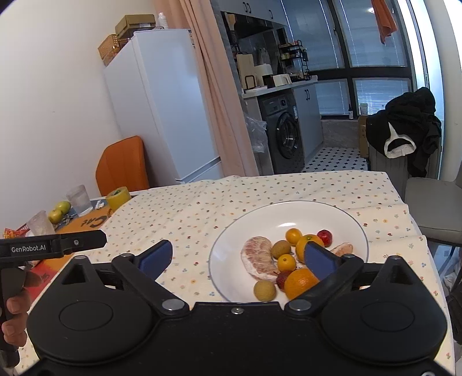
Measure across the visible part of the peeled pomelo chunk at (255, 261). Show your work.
Actual size ≈ 4.2 cm
Edge pixels: (243, 264), (273, 258)
Apparent size = √((273 − 243)² + (264 − 258)²) = 31 px
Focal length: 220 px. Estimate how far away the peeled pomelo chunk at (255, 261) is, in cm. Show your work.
Depth = focal length × actual size ÷ apparent size = 220 × 4.2 ÷ 31 = 29.8 cm
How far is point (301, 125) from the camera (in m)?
2.108
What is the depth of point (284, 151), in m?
1.873
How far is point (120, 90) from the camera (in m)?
1.087
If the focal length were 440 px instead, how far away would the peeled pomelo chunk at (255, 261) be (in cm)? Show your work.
Depth = focal length × actual size ÷ apparent size = 440 × 4.2 ÷ 31 = 59.6 cm
